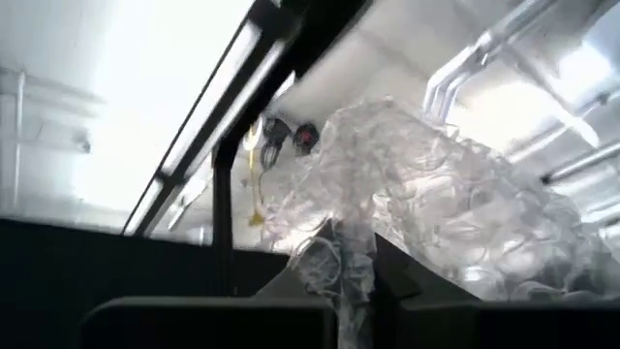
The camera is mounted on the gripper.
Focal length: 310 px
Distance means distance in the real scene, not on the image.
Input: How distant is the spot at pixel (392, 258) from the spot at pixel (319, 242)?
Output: 20 mm
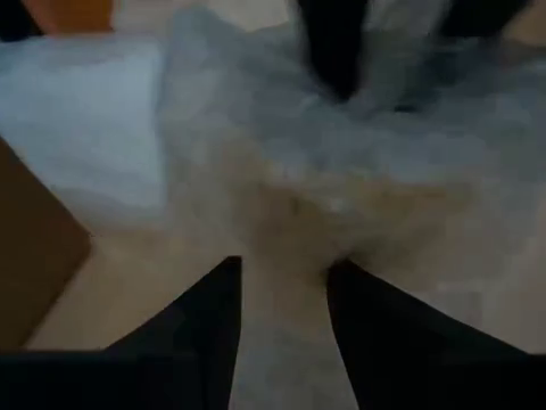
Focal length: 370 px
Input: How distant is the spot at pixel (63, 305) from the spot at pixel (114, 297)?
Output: 31 mm
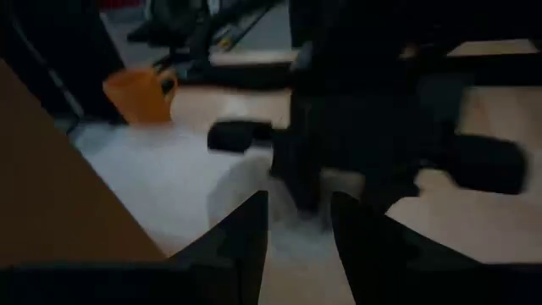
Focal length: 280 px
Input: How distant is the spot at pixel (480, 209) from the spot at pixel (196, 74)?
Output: 574 mm
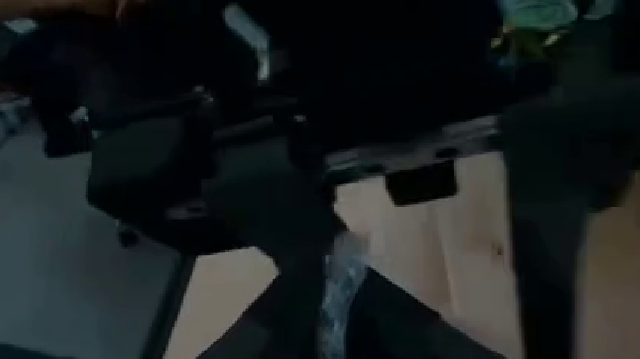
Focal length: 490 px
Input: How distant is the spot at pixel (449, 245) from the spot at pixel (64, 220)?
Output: 2068 mm
